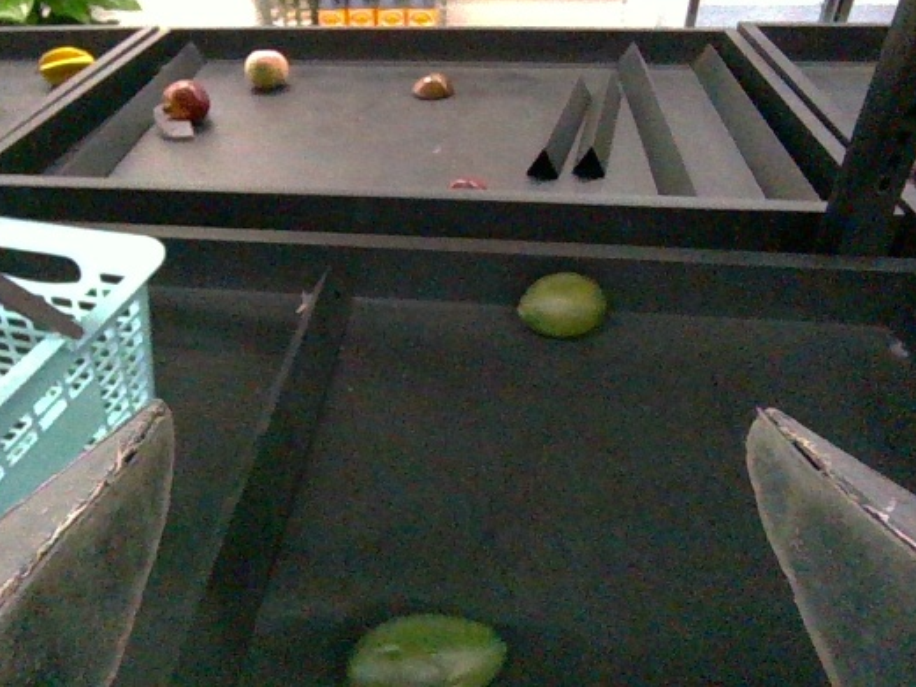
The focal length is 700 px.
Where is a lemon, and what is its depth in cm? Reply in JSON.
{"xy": [565, 304], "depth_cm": 74.0}
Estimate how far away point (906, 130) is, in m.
0.678
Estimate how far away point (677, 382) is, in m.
0.696
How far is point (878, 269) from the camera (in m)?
0.723
